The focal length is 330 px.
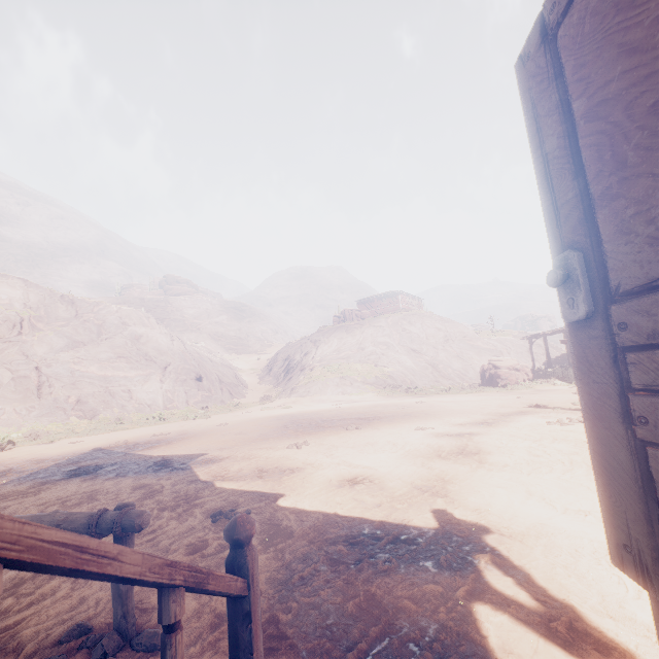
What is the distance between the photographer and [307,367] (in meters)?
32.7

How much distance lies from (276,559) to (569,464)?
4814 mm

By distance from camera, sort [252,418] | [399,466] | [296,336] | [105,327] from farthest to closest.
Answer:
[296,336] > [105,327] > [252,418] > [399,466]

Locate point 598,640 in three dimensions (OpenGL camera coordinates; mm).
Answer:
(1663, -1924, -2035)

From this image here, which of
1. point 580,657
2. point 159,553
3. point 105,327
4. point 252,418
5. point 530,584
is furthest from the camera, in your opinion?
point 105,327

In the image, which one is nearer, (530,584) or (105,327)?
(530,584)

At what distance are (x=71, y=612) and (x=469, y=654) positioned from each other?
10.3ft

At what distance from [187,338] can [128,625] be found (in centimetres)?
5870

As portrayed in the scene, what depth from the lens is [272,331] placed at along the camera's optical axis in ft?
225

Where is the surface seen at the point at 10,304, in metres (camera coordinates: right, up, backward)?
(-24.62, 1.95, -25.45)

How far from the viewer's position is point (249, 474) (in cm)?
655

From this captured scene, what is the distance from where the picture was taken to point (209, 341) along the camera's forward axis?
57000mm

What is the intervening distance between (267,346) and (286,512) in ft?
187

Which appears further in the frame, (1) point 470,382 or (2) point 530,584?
(1) point 470,382

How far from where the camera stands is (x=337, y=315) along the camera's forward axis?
1682 inches

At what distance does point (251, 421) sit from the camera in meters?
15.7

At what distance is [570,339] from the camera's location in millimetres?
1369

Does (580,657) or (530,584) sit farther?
(530,584)

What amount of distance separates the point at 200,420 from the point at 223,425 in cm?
431

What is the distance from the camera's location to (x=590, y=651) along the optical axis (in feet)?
6.42

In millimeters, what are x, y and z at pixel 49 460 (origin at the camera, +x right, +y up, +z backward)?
(-8511, -3997, -10031)

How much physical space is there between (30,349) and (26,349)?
0.20 meters

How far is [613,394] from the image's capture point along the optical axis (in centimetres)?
116
